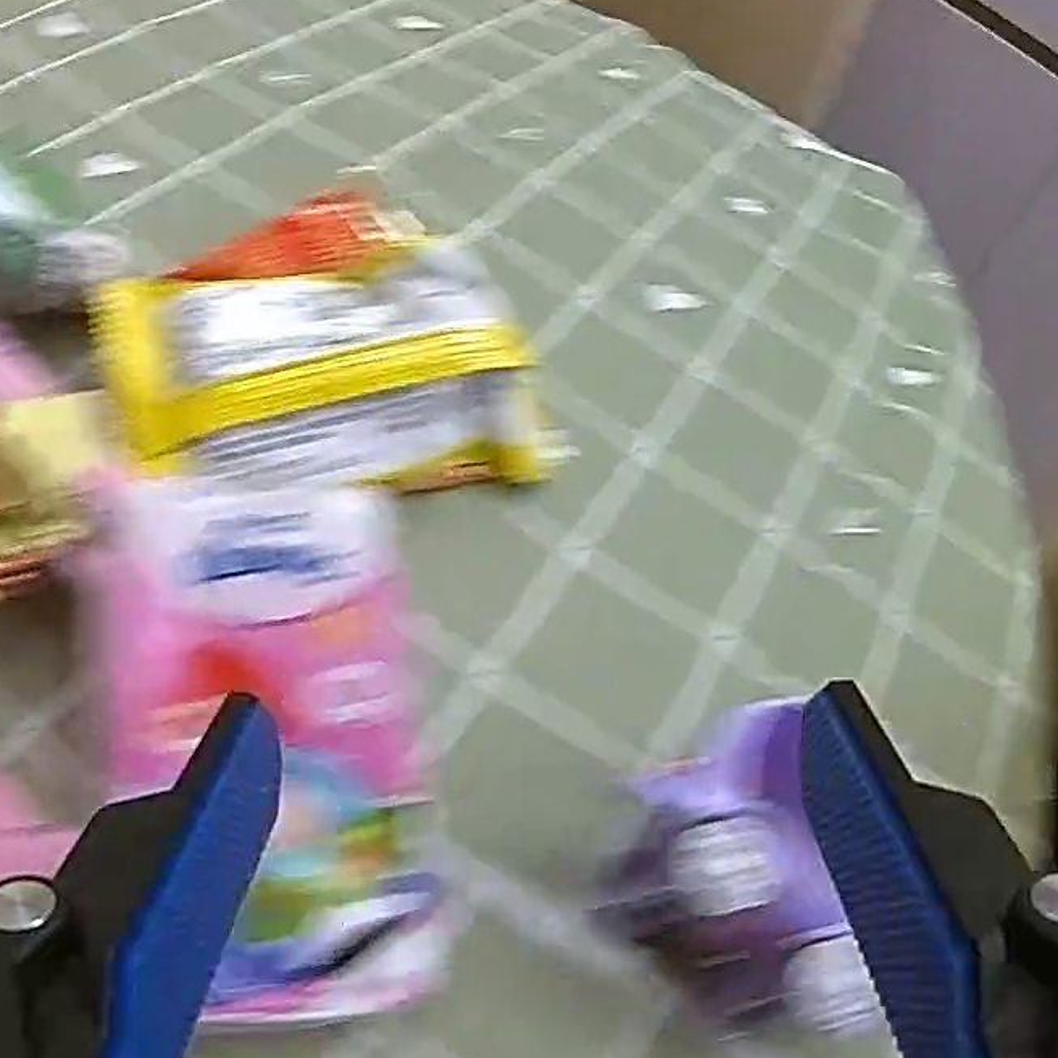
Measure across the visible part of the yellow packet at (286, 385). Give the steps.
Actual size ≈ 11.1 cm
Edges: (117, 407), (532, 355)
Apparent size = sqrt((532 - 117)^2 + (407 - 355)^2) = 418 px
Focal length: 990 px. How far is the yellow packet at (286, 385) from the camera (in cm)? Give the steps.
Depth = focal length * actual size / apparent size = 990 * 11.1 / 418 = 26.3 cm
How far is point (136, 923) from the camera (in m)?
0.071
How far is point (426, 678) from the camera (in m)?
0.234
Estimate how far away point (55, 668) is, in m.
0.204
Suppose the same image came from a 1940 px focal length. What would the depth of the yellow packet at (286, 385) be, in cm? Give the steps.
Depth = focal length * actual size / apparent size = 1940 * 11.1 / 418 = 51.5 cm
